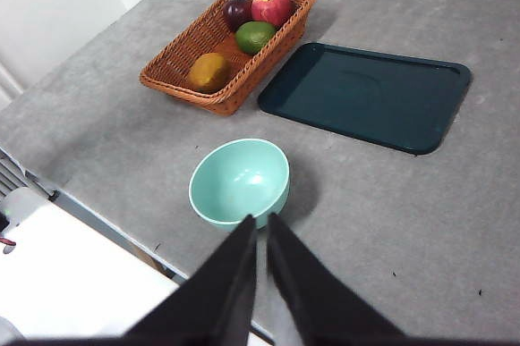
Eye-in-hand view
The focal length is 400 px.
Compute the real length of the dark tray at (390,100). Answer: 26.6cm.
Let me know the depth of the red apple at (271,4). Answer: 66.7cm.
